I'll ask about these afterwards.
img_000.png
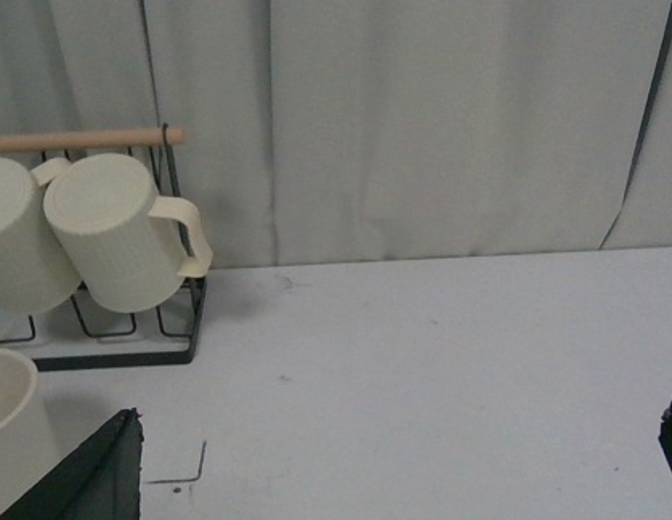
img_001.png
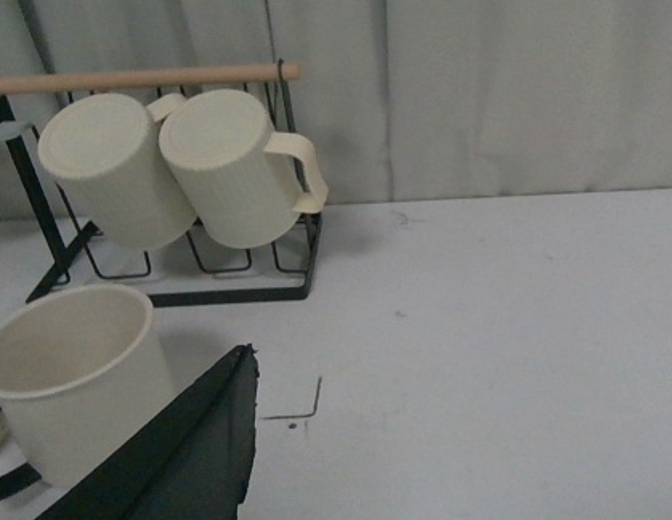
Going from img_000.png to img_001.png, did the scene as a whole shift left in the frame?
No
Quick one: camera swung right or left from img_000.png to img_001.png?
Left
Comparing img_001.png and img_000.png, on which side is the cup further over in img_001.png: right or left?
Right
